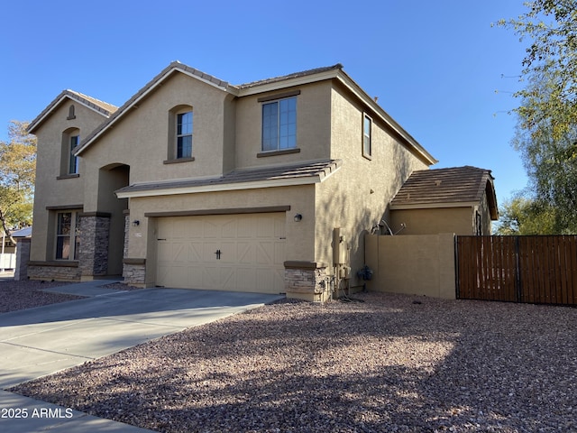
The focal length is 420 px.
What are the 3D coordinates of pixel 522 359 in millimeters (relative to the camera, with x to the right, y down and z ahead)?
(3487, 2130, 6293)

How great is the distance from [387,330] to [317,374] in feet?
9.77

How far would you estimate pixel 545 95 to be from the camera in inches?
506

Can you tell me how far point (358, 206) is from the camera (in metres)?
14.3

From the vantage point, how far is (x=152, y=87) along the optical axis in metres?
15.3

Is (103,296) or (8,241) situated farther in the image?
(8,241)

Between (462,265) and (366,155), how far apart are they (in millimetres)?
4981

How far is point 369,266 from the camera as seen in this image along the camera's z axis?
14.6 meters

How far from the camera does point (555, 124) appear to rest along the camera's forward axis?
11.0 meters

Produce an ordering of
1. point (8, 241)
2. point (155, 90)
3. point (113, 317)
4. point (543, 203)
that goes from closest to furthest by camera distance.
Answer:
1. point (113, 317)
2. point (155, 90)
3. point (543, 203)
4. point (8, 241)

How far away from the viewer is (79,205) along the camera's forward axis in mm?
18266

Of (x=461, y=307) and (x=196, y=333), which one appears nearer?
(x=196, y=333)

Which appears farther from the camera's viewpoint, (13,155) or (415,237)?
(13,155)

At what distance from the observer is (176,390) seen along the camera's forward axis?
17.2 feet

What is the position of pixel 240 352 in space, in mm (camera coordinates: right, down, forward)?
(-765, 2151, 6695)

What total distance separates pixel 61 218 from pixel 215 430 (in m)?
18.1

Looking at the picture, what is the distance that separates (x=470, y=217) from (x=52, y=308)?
45.9 ft

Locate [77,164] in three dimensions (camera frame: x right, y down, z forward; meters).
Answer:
(-9.65, -2.37, 19.27)

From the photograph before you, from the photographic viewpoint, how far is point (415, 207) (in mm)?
17062

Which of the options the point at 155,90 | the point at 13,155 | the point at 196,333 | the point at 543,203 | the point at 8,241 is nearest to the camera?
the point at 196,333

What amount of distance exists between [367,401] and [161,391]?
8.23ft

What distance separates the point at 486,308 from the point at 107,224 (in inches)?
567

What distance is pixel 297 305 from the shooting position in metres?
10.7
